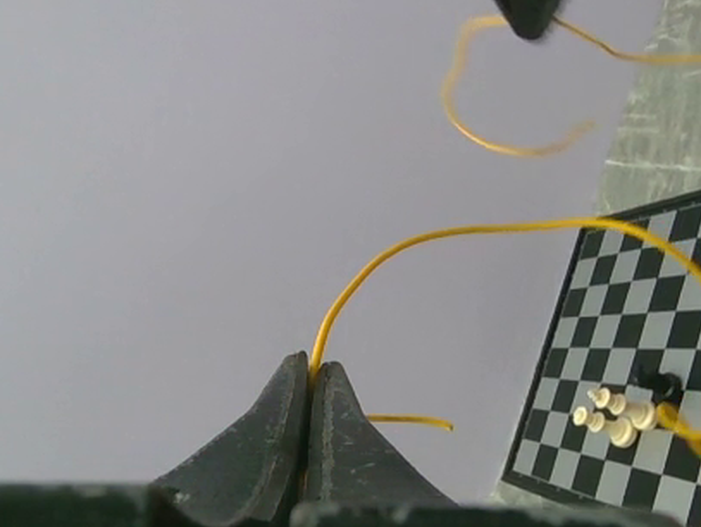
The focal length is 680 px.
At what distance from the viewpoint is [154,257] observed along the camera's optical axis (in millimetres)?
713

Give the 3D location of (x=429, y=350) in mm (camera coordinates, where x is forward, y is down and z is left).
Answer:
(783, 102, -92)

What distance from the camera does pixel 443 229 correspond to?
0.78 metres

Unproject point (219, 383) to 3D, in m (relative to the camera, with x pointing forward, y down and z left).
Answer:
(0.724, 0.130, 0.142)

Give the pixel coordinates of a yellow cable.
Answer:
[521, 228]

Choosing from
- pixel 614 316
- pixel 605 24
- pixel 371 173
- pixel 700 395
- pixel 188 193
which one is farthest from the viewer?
pixel 605 24

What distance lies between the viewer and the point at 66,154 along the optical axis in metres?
0.69

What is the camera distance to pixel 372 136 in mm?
782

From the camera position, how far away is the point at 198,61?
73.6cm

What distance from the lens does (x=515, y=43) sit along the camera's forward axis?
0.83m

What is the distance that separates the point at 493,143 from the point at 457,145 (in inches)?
1.85

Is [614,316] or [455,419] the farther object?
[455,419]

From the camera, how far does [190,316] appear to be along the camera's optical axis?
720 millimetres

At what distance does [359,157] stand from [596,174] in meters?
0.31

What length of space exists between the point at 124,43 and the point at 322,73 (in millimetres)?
214

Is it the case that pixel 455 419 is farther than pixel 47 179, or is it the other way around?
pixel 455 419

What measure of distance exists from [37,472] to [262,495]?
70.0 cm

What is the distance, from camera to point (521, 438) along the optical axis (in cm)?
73.9
